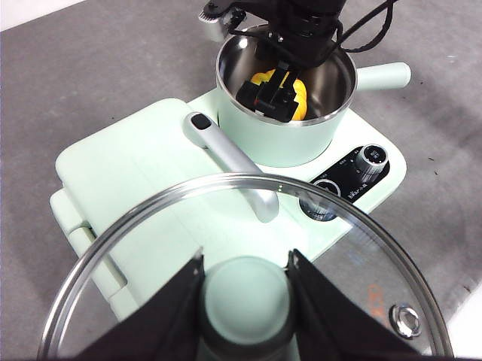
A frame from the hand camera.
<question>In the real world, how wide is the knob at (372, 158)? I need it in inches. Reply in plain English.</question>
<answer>The width across the knob at (372, 158) works out to 1.3 in.</answer>
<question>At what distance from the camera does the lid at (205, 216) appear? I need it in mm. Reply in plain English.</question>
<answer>The z-distance from the camera to the lid at (205, 216) is 342 mm.</answer>
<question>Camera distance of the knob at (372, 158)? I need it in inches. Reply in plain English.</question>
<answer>The camera is separated from the knob at (372, 158) by 16.1 in.</answer>
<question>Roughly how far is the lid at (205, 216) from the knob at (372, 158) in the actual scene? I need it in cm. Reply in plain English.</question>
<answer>Measured in 3D, the distance from the lid at (205, 216) to the knob at (372, 158) is 21.2 cm.</answer>
